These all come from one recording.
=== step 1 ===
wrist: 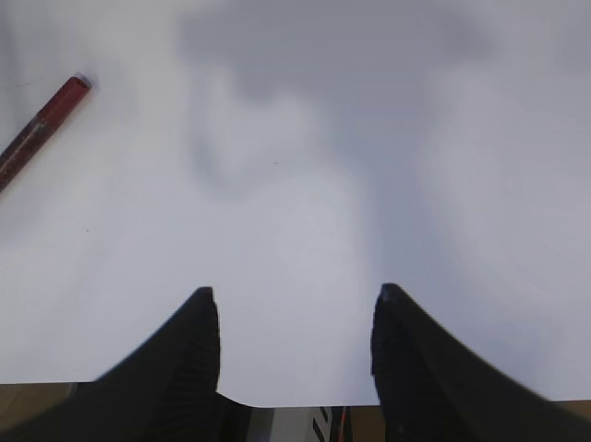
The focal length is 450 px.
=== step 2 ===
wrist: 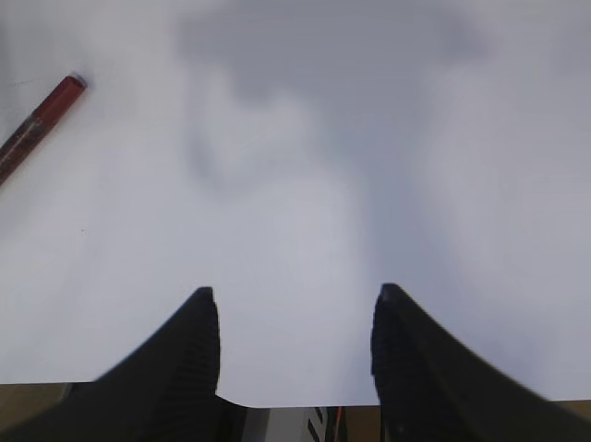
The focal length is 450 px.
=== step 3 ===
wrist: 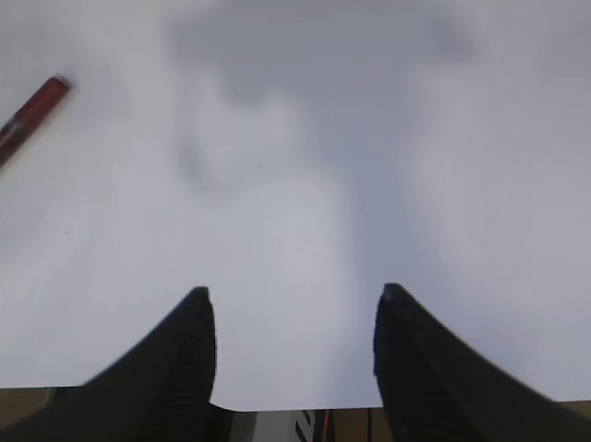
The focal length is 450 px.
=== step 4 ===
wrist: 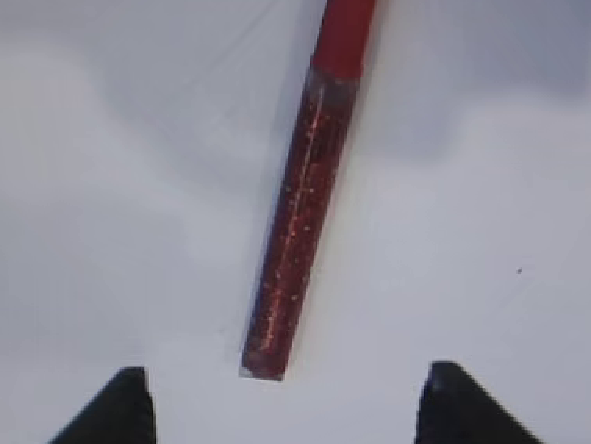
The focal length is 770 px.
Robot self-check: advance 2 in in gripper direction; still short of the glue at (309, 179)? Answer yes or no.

yes

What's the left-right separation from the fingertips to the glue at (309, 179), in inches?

right by 0.4 in

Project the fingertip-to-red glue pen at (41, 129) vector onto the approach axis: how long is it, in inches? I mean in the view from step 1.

7.0 in

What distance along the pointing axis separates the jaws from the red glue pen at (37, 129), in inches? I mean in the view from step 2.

7.0 in

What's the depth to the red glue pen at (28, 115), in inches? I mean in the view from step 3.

10.7 in

